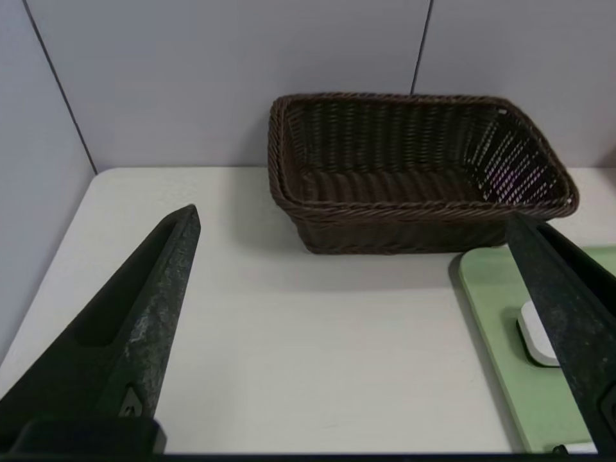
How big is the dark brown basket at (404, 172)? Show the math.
Real size ≈ 29.2 cm
Edges: (269, 173), (567, 173)
Size in pixels = 567 - 269 = 298 px
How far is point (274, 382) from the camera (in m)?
0.351
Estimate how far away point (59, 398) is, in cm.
6.4
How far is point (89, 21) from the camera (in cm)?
41.8
